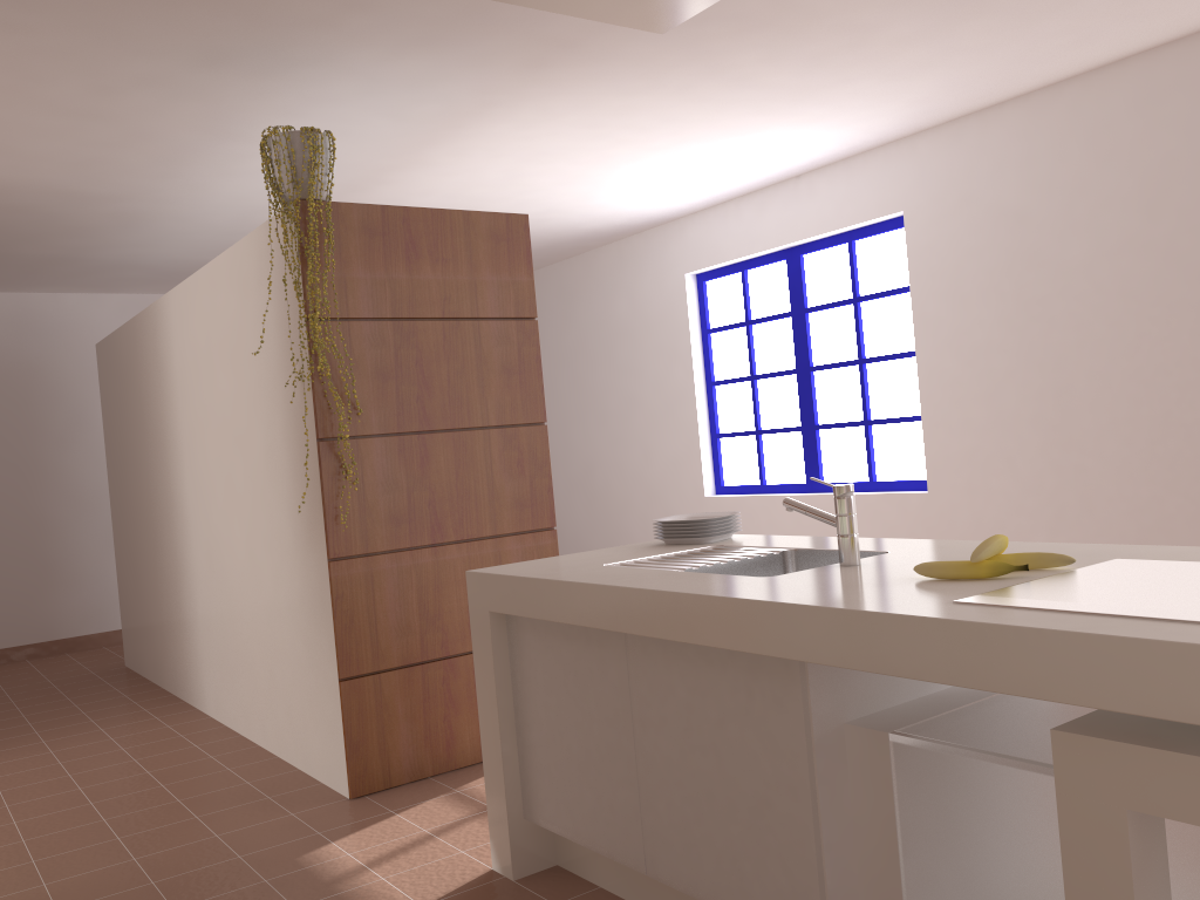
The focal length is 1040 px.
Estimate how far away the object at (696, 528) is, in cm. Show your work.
Opposite edges: (653, 530), (740, 524)
Actual size ≈ 25.0 cm
Apparent size = √((740 − 653)² + (530 − 524)²) = 87 px
Depth = focal length × actual size / apparent size = 1040 × 25.0 / 87 = 298.9 cm
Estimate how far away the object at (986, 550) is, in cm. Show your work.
Opposite edges: (970, 557), (1008, 540)
Actual size ≈ 7.8 cm
Apparent size = √((1008 − 970)² + (557 − 540)²) = 42 px
Depth = focal length × actual size / apparent size = 1040 × 7.8 / 42 = 193.1 cm
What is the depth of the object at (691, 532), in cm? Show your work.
Opposite edges: (653, 531), (738, 532)
Actual size ≈ 24.4 cm
Apparent size = √((738 − 653)² + (532 − 531)²) = 85 px
Depth = focal length × actual size / apparent size = 1040 × 24.4 / 85 = 298.5 cm
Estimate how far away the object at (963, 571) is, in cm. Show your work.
Opposite edges: (914, 568), (1025, 568)
Actual size ≈ 20.1 cm
Apparent size = 1025 − 914 = 111 px
Depth = focal length × actual size / apparent size = 1040 × 20.1 / 111 = 188.3 cm
